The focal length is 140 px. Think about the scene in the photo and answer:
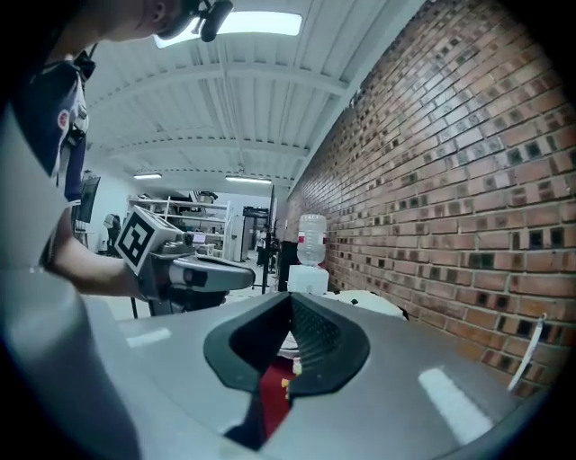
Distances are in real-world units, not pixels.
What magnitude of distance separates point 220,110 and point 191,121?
2.201ft

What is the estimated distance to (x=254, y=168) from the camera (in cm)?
351.3

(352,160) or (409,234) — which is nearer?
(409,234)

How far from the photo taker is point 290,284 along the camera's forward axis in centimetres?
114.0

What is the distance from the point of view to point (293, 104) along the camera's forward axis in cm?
155.6

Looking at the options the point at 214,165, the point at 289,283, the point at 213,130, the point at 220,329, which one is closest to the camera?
the point at 220,329

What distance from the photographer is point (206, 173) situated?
3.56 m

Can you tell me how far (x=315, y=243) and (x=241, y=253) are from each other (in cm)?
437.3

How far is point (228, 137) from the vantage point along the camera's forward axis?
2.26 meters

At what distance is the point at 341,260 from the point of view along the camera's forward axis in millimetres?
1087

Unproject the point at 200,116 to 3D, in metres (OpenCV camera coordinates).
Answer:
(-1.505, -1.799, 1.626)

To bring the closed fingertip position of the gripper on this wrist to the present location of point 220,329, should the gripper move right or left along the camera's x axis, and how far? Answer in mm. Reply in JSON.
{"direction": "left", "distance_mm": 24}

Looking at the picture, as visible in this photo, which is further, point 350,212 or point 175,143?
point 175,143

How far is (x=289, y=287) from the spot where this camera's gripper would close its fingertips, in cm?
114.2

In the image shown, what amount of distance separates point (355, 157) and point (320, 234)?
2.275 feet

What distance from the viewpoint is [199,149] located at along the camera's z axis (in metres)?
2.48

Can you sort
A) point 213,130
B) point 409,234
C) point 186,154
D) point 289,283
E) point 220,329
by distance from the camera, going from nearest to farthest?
point 220,329 → point 409,234 → point 289,283 → point 213,130 → point 186,154

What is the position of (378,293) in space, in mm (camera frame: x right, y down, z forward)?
(496, 390, 650)

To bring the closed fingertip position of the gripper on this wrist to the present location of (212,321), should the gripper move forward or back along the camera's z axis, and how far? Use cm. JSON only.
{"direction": "back", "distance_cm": 5.5}

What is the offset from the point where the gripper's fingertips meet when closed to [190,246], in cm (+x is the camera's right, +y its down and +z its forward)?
(-15.3, -1.9, 7.8)

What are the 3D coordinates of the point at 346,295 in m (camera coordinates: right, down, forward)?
(0.234, 0.297, 0.514)

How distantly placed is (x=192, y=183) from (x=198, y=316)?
498.5 cm

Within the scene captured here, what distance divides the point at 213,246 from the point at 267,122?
123.49 inches

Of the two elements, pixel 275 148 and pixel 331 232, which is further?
pixel 275 148

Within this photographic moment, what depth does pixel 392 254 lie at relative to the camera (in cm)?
60.1

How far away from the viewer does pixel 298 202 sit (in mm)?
2948

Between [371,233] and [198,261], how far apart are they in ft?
2.90
